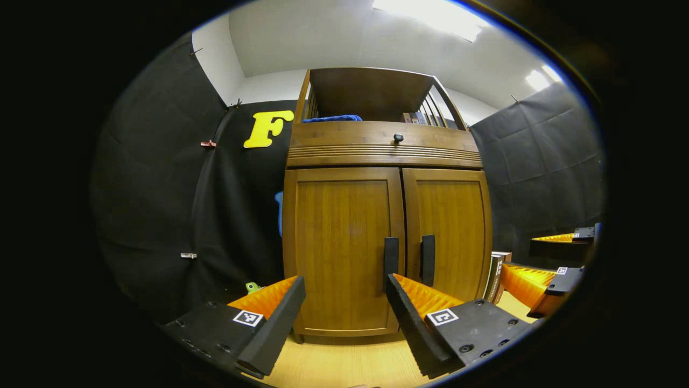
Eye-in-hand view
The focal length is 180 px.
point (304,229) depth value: 0.377 metres
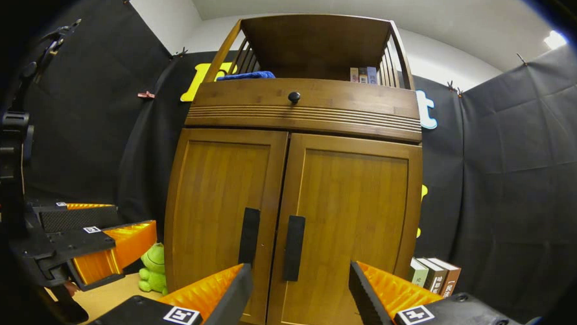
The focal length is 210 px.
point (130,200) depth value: 0.826 metres
